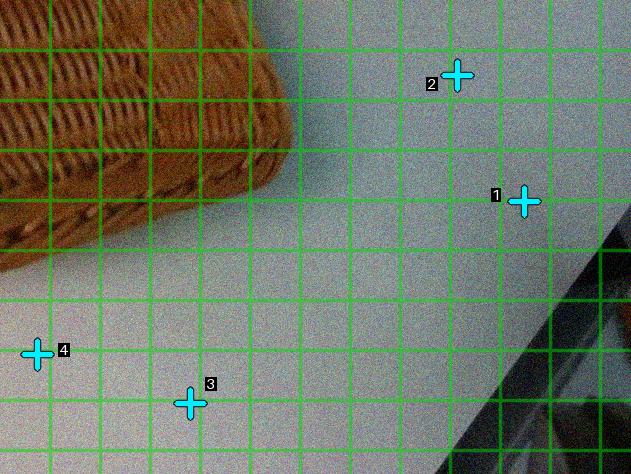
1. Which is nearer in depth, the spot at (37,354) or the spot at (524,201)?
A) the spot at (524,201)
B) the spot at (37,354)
B) the spot at (37,354)
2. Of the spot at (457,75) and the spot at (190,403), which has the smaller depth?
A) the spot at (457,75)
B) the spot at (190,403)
B) the spot at (190,403)
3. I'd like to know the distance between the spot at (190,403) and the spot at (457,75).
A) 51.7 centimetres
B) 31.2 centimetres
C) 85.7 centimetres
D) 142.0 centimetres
B) 31.2 centimetres
